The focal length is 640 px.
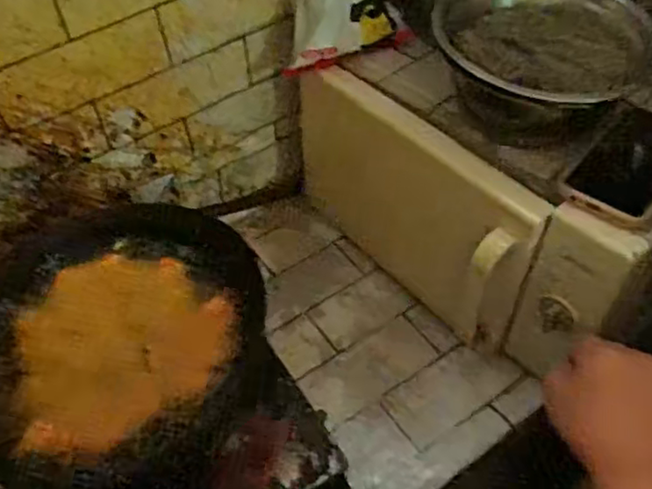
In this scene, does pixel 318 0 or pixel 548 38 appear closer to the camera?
pixel 548 38

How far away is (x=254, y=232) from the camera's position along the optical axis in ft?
3.055

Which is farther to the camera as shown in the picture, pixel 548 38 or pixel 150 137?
pixel 150 137

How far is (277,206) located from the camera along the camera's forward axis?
976 mm

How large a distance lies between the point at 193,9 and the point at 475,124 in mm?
338

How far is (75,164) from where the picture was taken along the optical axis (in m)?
0.732

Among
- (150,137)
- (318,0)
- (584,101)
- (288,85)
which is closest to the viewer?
(584,101)

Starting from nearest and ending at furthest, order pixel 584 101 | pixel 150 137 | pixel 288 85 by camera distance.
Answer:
pixel 584 101
pixel 150 137
pixel 288 85

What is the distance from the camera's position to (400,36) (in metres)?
0.770

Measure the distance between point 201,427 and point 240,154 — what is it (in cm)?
39.9

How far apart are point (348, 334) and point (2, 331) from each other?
0.398m

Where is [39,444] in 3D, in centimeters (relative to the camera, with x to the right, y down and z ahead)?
(-25.0, 17.4, 56.3)

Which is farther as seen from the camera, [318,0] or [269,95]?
[269,95]

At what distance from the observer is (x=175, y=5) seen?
69.1 cm

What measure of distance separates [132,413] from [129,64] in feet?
1.220

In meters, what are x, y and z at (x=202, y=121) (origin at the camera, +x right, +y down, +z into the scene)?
(-0.159, -0.157, 0.810)

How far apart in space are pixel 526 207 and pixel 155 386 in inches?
15.32

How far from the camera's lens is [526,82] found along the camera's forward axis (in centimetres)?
61.1

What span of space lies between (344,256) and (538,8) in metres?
0.404

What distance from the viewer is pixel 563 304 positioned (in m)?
0.651

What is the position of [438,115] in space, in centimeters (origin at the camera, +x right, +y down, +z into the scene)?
(12.0, -13.9, 69.2)

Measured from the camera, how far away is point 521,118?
0.617m

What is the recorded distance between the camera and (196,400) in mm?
631
